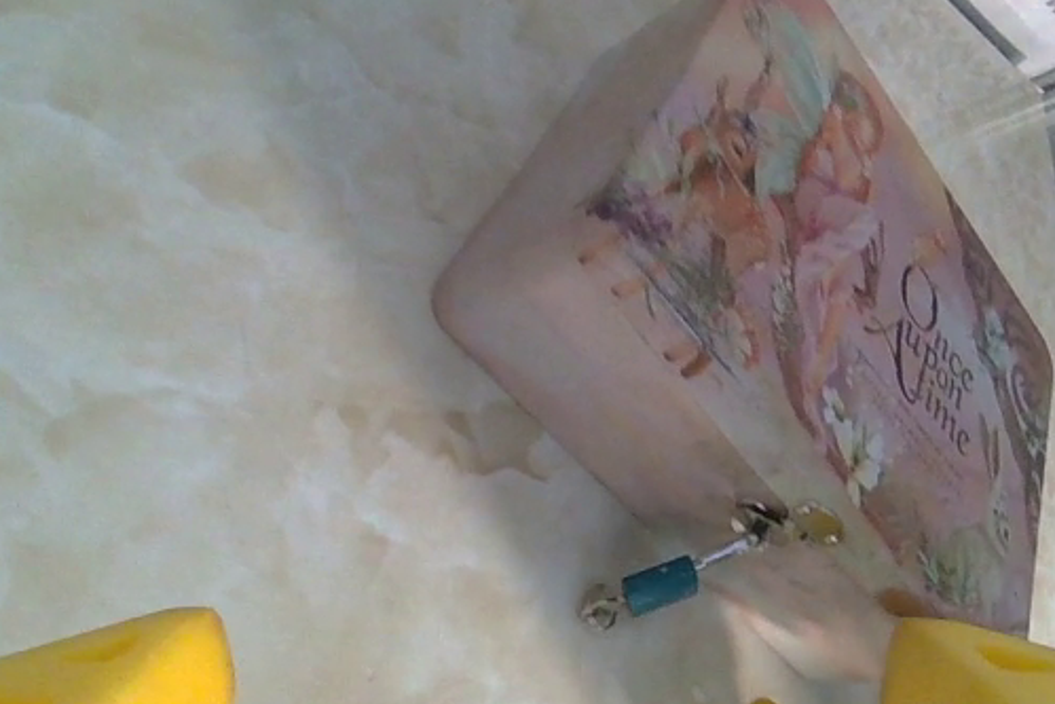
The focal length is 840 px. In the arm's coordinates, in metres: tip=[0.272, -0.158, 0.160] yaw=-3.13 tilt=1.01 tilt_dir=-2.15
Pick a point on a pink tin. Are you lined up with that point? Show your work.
Pink tin: pixel (776, 305)
Going straight down, the gripper lands at: (148, 643)
Gap right in the image ~ 0.138 m
Gap up in the image ~ 0.097 m
Image right, in the arm's axes = (cos(yaw), sin(yaw)) = (cos(-3.13), sin(-3.13)) = (-1.000, -0.012)
Image up, in the arm's axes = (-sin(yaw), cos(yaw)) = (0.012, -1.000)
Move = gap right * image right + gap up * image up = 0.138 * (-1.000, -0.012) + 0.097 * (0.012, -1.000) = (-0.137, -0.099) m
Target = tip + move = (0.272, -0.158) + (-0.137, -0.099) = (0.135, -0.257) m
Distance to move = sqrt((-0.137)**2 + (-0.099)**2) = 0.169 m
Lined up (within 0.02 m)? 0.169 >= 0.02, so no
